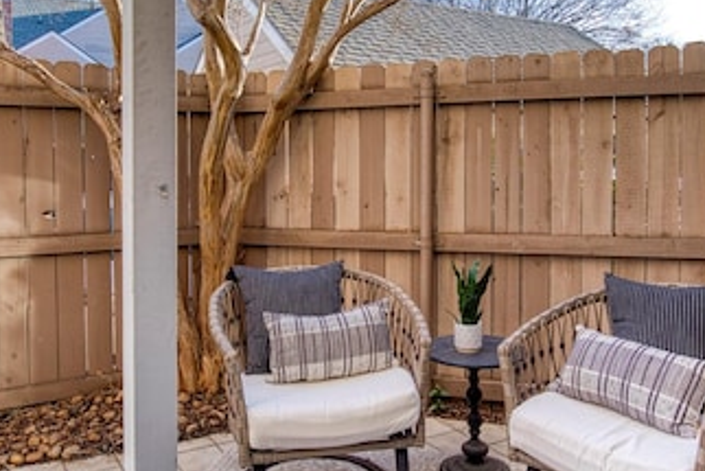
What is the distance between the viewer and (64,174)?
11.8ft

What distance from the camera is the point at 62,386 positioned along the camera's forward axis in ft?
12.1

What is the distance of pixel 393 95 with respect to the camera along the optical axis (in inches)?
144

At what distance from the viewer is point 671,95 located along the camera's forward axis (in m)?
3.22

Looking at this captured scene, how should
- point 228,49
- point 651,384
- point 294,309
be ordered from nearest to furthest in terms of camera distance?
1. point 651,384
2. point 294,309
3. point 228,49

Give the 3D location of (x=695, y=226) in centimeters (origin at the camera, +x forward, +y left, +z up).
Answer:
(324, -161, 5)

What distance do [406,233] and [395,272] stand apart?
9.2 inches

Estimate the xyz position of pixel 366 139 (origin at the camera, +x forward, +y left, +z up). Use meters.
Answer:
(3.78, -0.08, 0.54)

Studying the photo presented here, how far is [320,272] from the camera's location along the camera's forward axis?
120 inches

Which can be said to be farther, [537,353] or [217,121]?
[217,121]

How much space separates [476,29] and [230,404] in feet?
26.3

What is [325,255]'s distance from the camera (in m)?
3.94

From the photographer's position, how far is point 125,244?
1.44m

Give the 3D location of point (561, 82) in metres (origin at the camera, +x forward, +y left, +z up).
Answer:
(3.37, -1.04, 0.77)

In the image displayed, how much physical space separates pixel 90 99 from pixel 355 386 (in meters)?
1.97

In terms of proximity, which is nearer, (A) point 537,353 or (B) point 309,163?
(A) point 537,353

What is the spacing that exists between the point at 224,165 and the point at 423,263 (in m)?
1.21

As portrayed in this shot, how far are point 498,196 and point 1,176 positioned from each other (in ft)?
8.31

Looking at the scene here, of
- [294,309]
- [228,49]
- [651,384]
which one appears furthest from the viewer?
[228,49]

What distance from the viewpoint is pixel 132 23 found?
1.36 metres

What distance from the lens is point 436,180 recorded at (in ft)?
12.0

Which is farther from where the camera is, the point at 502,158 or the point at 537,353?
the point at 502,158

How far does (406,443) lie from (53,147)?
2.35m
